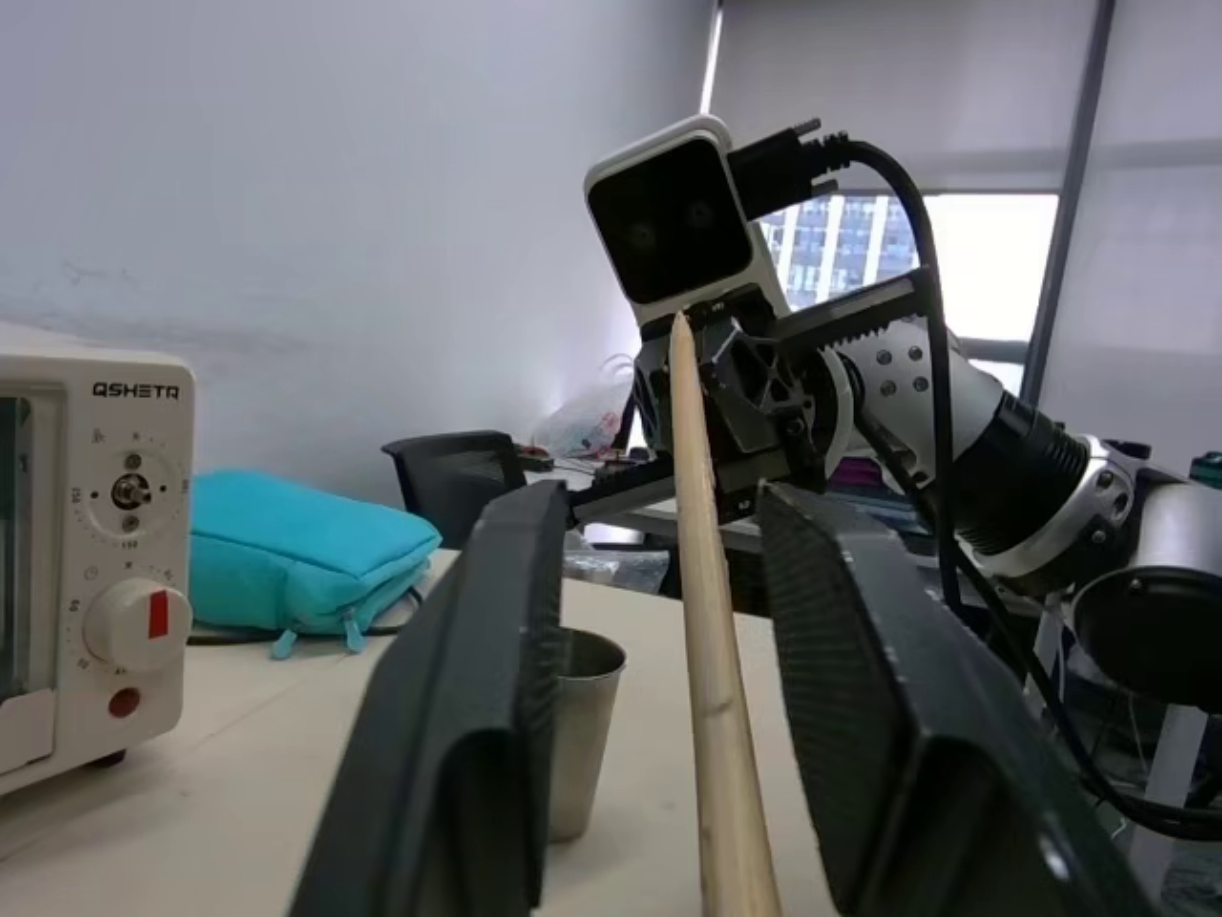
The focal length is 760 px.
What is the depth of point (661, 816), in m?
0.389
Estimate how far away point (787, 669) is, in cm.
9.3
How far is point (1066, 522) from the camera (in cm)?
28.6
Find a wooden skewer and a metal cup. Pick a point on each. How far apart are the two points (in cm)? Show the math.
Wooden skewer: at (736, 854), depth ≈ 7.6 cm
Metal cup: at (592, 663), depth ≈ 38.5 cm
Gap in the image plane ≈ 6.7 cm
Depth gap = 38.5 - 7.6 = 30.9 cm
Total distance = √(gap in the image plane² + depth gap²) = √(6.7² + 30.9²) = 31.6 cm
